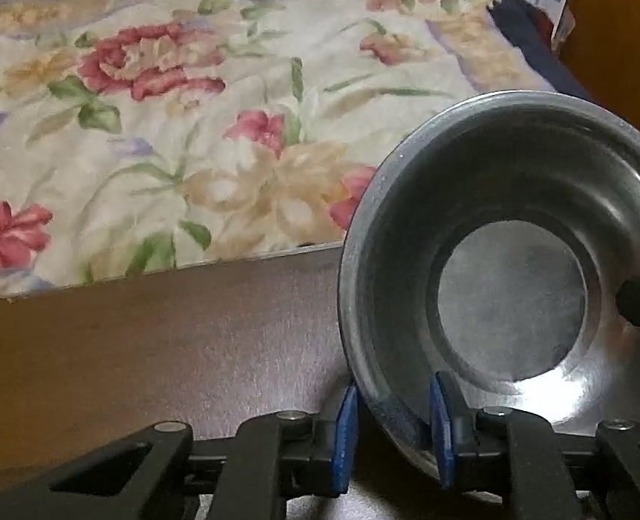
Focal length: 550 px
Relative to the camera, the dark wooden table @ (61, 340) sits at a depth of 19.2 centimetres.
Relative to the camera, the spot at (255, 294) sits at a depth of 21.4 centimetres.
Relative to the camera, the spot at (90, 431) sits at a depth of 17.0 centimetres.
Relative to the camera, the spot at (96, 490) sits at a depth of 7.9 centimetres.
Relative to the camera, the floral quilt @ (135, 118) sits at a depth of 72.3 centimetres.
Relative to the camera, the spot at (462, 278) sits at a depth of 18.9 centimetres.
